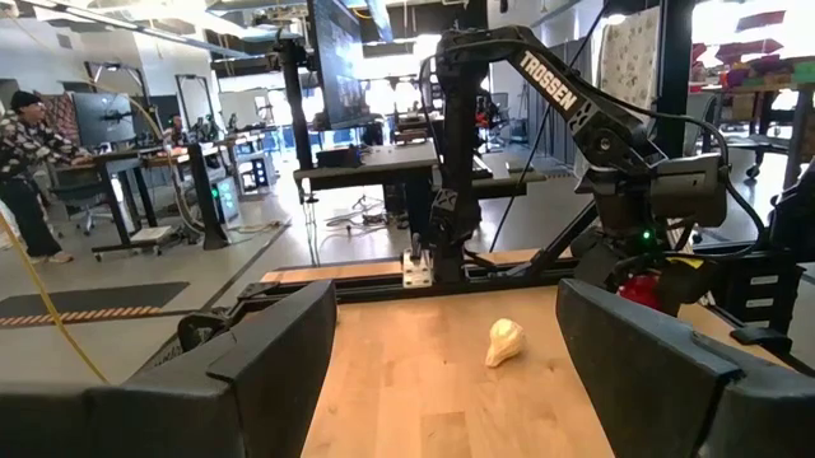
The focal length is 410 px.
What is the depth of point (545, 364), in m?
0.508
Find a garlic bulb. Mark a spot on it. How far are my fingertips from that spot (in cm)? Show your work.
Where the fingertips would meet: at (449, 305), depth ≈ 11.0 cm
Garlic bulb: at (507, 342), depth ≈ 51.3 cm
Forward = object depth - fingertip depth = 51.3 - 11.0 = 40.3 cm
Right of the fingertips ≈ 11.0 cm
Down from the fingertips ≈ 11.8 cm
Total distance = √(forward² + right² + down²) = √(40.3² + 11.0² + 11.8²) = 43.4 cm
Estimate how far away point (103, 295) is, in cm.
303.2
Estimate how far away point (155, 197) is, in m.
4.576
